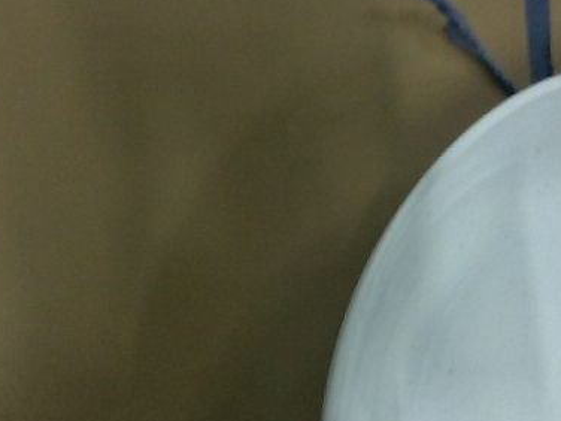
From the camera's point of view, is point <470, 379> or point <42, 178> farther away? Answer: Point <470, 379>.
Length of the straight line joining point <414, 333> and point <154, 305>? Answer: Around 6.7 cm.
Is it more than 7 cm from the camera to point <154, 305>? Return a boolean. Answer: True
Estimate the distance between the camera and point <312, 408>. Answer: Around 17.8 cm.
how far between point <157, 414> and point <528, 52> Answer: Around 14.9 cm.
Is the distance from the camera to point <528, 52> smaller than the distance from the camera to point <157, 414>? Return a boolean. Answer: False
